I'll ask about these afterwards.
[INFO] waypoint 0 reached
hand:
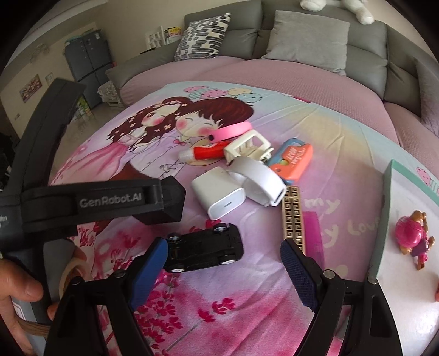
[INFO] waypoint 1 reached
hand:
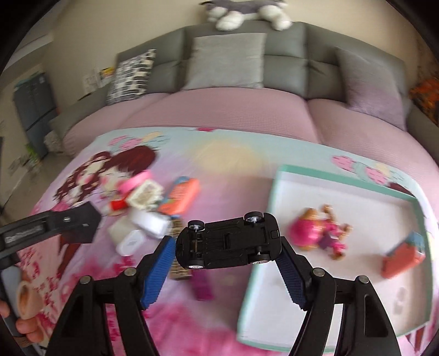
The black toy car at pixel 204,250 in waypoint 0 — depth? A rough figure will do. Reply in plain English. I'd say 13 cm.
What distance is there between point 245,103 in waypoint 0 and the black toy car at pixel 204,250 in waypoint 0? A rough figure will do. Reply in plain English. About 29 cm apart.
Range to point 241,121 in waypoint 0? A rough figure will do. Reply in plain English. Roughly 26 cm.
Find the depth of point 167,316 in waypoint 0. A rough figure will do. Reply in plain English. About 11 cm.
